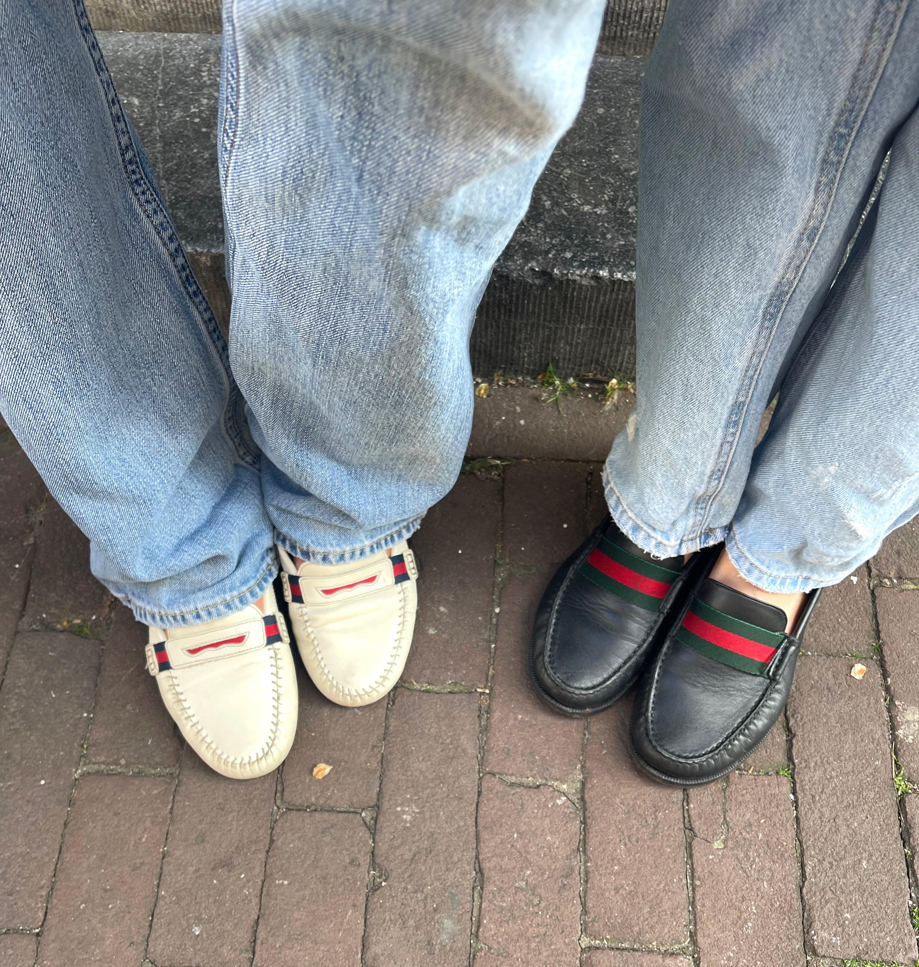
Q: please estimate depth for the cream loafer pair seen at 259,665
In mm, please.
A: 881
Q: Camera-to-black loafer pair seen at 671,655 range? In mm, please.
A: 879
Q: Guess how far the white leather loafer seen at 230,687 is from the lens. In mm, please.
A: 873
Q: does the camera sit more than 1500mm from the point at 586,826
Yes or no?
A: no
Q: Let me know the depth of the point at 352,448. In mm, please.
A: 784
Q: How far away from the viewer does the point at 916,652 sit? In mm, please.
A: 923
